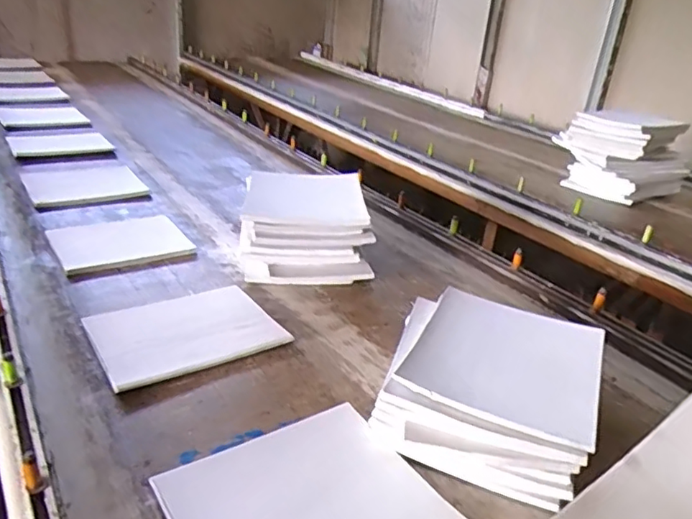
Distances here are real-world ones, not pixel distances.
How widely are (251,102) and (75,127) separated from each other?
111.8 centimetres

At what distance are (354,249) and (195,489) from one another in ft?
1.77

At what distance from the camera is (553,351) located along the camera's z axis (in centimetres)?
74.6

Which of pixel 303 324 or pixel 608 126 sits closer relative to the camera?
pixel 303 324

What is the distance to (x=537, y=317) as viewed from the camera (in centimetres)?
81.2

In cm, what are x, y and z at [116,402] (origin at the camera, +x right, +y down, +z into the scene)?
(-30.4, 18.9, 75.2)

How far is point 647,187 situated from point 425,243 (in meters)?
0.83

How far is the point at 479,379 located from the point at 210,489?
1.113ft

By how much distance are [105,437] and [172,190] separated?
2.997ft

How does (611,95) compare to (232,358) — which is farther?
(611,95)

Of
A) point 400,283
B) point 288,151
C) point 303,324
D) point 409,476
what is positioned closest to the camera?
point 409,476

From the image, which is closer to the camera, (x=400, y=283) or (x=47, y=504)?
(x=47, y=504)

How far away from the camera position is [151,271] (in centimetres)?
109.6

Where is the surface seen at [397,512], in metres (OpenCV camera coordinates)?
(0.054, 0.269, 0.608)

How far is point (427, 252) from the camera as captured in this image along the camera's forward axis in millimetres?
1233

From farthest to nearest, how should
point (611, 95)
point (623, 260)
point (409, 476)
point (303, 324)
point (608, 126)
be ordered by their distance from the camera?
point (611, 95) > point (608, 126) > point (623, 260) > point (303, 324) > point (409, 476)

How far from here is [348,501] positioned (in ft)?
2.04

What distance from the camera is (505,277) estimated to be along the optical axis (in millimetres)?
1166

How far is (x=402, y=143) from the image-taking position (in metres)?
2.15

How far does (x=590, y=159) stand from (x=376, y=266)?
0.93 meters

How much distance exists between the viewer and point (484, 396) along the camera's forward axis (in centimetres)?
67.9

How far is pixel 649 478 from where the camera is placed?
1.139 ft

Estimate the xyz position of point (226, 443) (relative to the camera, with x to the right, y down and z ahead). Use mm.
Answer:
(-147, 227, 705)
